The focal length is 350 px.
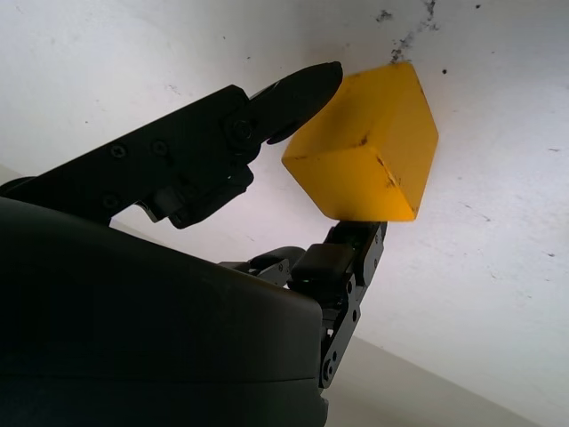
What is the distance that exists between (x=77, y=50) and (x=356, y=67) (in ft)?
0.627

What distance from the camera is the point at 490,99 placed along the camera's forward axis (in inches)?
5.65

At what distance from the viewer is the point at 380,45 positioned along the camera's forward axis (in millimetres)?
143

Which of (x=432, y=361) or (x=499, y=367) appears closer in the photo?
(x=499, y=367)

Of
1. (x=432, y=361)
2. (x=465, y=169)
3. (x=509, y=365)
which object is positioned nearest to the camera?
(x=465, y=169)

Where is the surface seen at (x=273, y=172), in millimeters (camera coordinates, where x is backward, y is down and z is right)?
(-264, -32, -14)

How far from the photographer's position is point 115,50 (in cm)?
21.3

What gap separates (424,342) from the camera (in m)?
0.506

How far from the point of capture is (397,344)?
587 mm

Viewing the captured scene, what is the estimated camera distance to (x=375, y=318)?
0.505m

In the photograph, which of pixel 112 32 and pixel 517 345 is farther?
pixel 517 345

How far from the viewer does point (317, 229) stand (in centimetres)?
31.7

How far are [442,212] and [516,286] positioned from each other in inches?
3.98

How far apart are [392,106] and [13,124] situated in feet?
1.531

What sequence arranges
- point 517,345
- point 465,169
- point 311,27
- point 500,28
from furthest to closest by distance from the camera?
point 517,345 → point 465,169 → point 311,27 → point 500,28

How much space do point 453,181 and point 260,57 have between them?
123 mm

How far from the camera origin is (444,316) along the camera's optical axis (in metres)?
0.378

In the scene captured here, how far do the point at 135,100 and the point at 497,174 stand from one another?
0.239 m

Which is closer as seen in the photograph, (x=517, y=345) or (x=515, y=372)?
(x=517, y=345)

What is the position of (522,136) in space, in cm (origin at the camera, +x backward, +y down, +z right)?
(-15.2, -3.4, 10.1)

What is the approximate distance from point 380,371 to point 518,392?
23.8cm

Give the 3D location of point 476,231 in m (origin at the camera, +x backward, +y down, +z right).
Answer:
(-0.223, 0.011, 0.119)

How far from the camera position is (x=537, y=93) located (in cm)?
13.4
